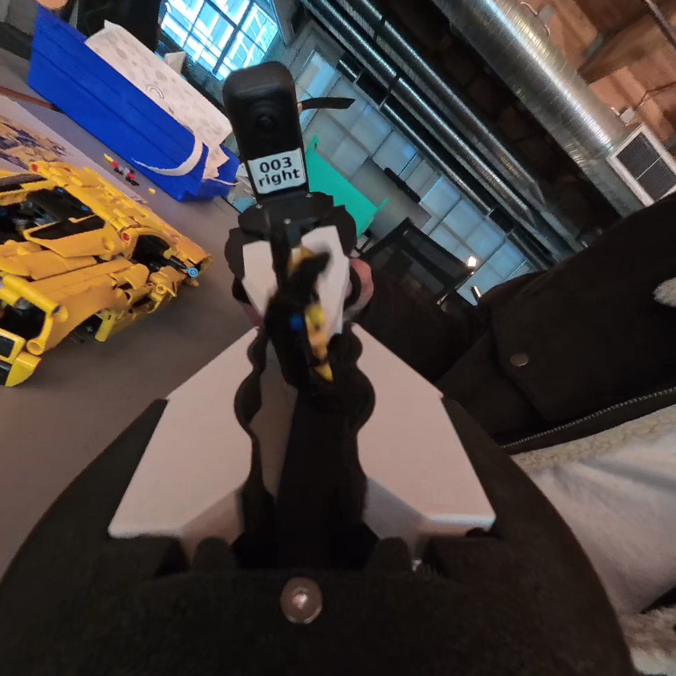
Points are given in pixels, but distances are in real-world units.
the point at (280, 227) distance from the point at (126, 562): 11.2 cm
the point at (286, 499) distance from the point at (55, 291): 17.3 cm
the point at (253, 131) distance from the point at (232, 406): 21.3 cm
nearest pick (the point at (286, 499), the point at (55, 291)): the point at (55, 291)
